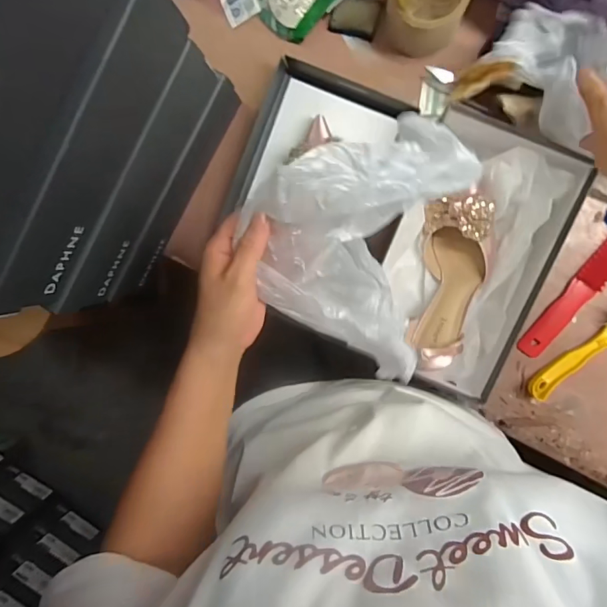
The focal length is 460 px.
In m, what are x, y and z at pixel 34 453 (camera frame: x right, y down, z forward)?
(-0.815, 0.455, 1.407)

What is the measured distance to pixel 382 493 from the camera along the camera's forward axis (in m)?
0.301

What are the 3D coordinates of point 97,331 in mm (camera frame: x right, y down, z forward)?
(-614, 85, 1386)

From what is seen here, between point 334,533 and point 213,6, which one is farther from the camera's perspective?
point 213,6

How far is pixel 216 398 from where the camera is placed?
393 millimetres

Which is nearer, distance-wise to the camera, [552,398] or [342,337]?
[342,337]

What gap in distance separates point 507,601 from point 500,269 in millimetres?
409

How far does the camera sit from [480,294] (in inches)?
22.39

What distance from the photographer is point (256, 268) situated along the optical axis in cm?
37.6

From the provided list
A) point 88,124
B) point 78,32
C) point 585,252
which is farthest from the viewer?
point 585,252

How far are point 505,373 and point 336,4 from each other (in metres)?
0.518

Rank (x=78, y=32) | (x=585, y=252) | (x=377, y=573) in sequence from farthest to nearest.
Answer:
(x=585, y=252) > (x=78, y=32) > (x=377, y=573)

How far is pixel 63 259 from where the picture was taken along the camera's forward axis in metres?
0.437

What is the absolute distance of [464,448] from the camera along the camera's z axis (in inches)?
14.57

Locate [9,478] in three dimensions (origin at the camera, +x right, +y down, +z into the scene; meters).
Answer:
(-0.761, 0.452, 1.199)

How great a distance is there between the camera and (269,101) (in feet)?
1.982

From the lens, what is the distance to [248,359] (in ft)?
2.283

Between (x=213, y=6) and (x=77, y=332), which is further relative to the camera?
(x=77, y=332)

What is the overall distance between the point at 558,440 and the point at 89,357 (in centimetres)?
126.0

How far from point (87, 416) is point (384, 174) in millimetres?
1391

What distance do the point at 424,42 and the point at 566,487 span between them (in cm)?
48.9

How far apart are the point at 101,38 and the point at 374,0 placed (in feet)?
1.266

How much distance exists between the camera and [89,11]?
31.3 cm
